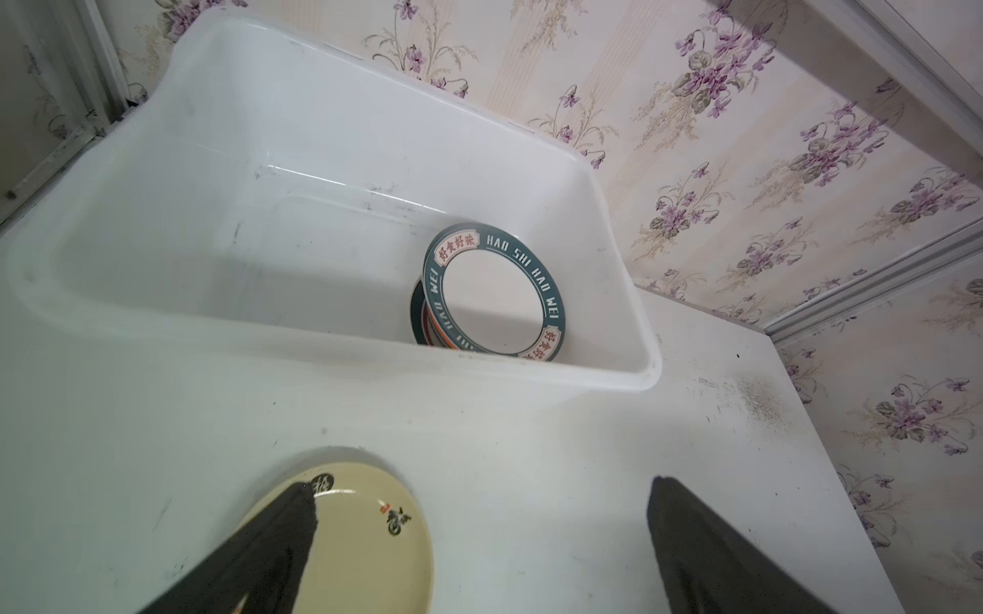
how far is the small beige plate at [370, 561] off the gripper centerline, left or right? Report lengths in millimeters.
90 left

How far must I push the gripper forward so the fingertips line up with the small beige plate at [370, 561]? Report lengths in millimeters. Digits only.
93

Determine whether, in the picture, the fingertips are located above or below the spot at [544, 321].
below

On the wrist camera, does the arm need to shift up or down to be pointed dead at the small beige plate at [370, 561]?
down

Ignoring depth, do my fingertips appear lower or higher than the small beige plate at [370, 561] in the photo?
higher

